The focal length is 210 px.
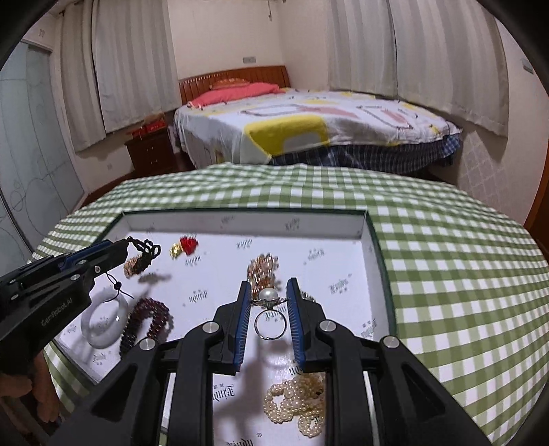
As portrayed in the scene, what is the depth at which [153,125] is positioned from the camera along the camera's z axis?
1649mm

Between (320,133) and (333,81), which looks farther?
(333,81)

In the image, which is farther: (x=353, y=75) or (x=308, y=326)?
(x=353, y=75)

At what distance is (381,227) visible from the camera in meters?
0.222

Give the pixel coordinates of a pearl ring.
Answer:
[269,309]

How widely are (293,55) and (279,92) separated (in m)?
0.784

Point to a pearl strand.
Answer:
[299,401]

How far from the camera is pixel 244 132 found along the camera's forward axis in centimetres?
41.6

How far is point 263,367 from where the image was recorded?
12.6 centimetres

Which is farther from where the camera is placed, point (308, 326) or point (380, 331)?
point (380, 331)

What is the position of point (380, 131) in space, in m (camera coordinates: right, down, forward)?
(0.372, -0.341, 0.559)

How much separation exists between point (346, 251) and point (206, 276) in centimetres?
14.0

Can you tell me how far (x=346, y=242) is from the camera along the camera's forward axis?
0.683ft

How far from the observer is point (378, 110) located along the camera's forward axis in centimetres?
71.5

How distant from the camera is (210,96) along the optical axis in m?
1.638

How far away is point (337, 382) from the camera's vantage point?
0.049m

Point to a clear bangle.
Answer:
[103,323]

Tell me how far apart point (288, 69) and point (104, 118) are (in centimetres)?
226.4

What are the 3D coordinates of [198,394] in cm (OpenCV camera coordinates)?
(-1.9, 4.5, 4.4)

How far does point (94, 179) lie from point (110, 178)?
21.7 cm
